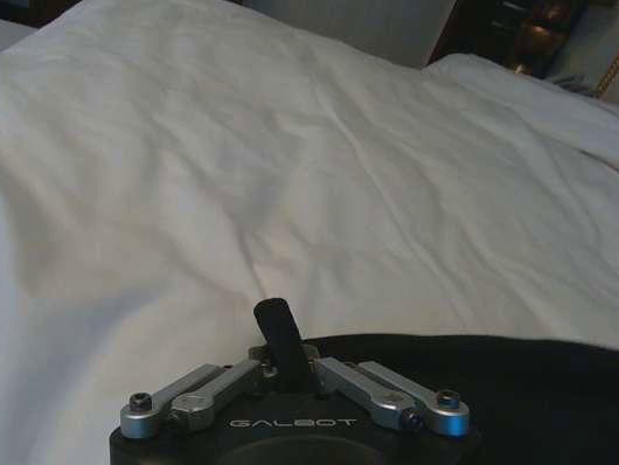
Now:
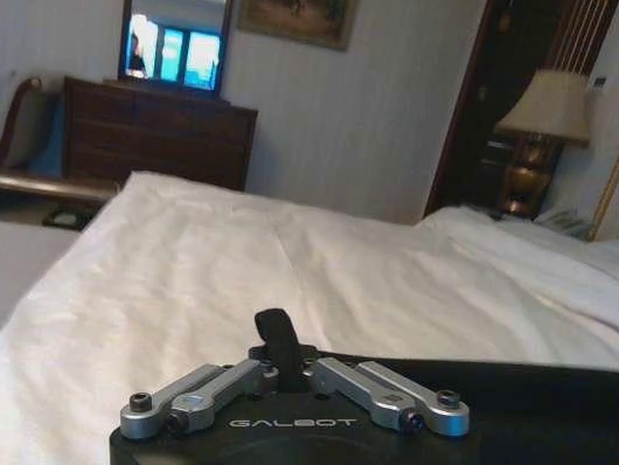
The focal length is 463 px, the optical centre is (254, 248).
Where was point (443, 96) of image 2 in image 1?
out of view
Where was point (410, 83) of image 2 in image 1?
out of view
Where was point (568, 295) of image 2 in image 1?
[569, 133]
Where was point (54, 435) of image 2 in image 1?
[53, 129]
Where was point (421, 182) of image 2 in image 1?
[424, 42]
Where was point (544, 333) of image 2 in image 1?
[548, 150]
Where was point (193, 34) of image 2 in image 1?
out of view
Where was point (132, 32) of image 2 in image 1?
out of view
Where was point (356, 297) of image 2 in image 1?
[364, 97]
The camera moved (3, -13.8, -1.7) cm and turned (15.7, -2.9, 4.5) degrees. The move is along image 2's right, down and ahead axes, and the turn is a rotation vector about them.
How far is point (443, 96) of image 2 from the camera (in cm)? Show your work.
In image 1: out of view, so can't triangulate
Depth by eye: about 343.9 cm
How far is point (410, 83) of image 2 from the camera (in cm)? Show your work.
In image 1: out of view, so can't triangulate
Depth by eye: about 337.8 cm
